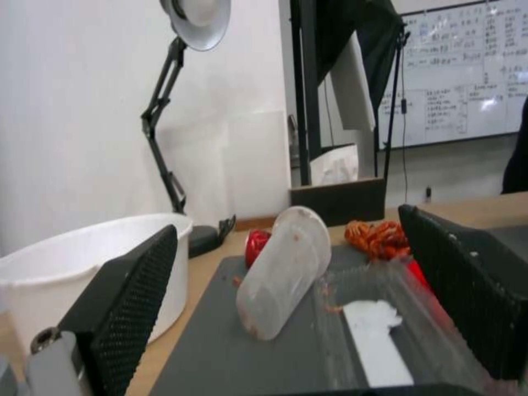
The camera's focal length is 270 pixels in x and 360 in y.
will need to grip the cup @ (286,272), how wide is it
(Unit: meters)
0.075 m
